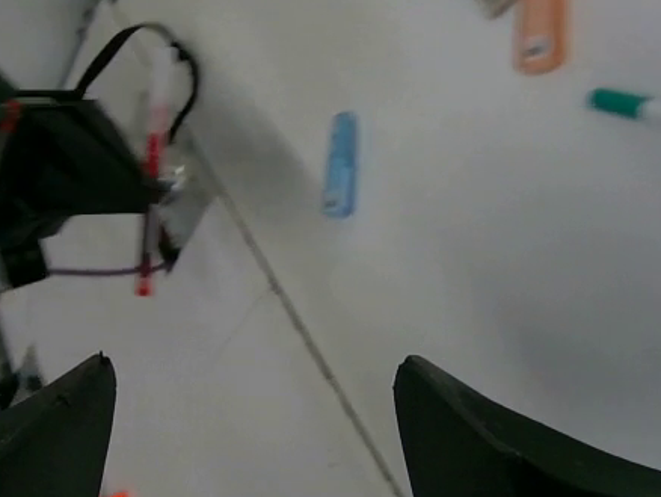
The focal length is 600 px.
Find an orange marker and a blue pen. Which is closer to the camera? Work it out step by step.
Orange marker: at (542, 47), depth ≈ 35.7 cm
Blue pen: at (343, 145), depth ≈ 48.0 cm
Compare the depths: 35.7 < 48.0
Closer to the camera: orange marker
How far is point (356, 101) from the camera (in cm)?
47.9
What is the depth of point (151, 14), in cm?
72.1
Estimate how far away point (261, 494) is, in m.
0.555
